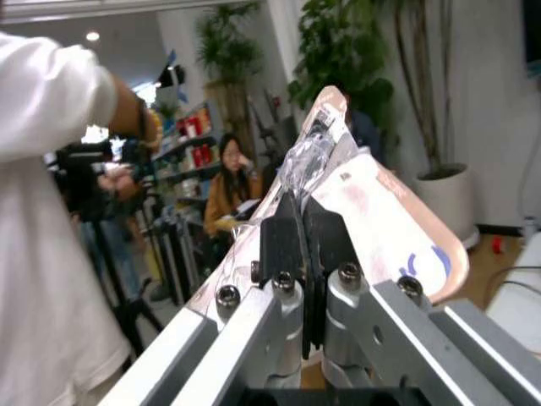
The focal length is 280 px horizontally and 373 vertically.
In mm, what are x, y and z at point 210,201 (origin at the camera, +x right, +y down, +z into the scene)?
(-453, -11, 2165)

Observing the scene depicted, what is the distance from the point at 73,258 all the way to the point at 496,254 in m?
2.51

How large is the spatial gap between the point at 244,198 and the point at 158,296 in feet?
6.04

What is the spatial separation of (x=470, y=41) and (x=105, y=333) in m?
2.60

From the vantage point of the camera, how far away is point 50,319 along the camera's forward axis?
1.823 ft

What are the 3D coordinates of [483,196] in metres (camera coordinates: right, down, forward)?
(1.727, -0.041, 2.178)

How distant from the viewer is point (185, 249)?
284.6 centimetres

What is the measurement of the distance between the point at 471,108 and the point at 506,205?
2.008 ft

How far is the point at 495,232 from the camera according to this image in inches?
85.32

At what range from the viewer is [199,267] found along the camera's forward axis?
292.9 centimetres

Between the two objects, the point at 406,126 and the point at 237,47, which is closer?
the point at 406,126

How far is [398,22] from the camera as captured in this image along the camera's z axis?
206.0 centimetres

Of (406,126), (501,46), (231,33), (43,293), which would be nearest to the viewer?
(43,293)

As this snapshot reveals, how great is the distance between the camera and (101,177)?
0.75m

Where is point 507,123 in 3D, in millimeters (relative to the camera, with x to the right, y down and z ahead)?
(1725, -429, 1961)

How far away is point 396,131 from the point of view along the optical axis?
2641 mm

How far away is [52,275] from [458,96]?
8.743ft

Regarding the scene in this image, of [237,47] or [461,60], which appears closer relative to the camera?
[461,60]

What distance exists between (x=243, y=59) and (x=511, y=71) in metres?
2.73

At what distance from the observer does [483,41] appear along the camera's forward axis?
196.7 centimetres

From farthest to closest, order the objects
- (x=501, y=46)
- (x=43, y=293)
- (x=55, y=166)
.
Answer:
1. (x=501, y=46)
2. (x=55, y=166)
3. (x=43, y=293)

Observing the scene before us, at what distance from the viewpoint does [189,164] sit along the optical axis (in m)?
2.79
